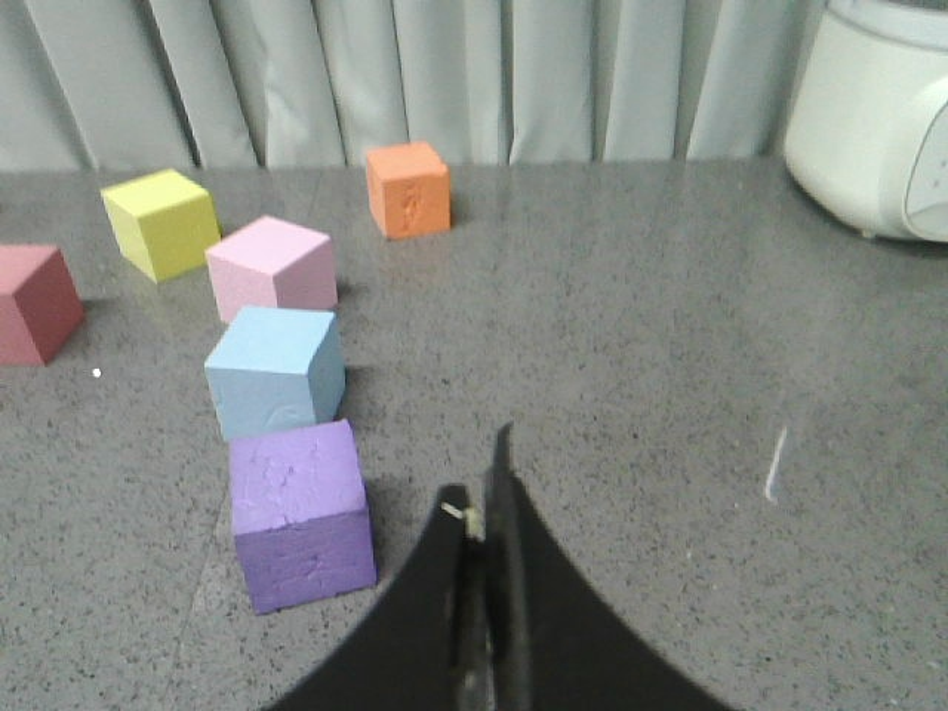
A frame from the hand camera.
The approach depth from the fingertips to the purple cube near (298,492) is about 189 mm.
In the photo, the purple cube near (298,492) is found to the left of the gripper.
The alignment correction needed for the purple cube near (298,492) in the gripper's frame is 82 mm to the left and 112 mm down.
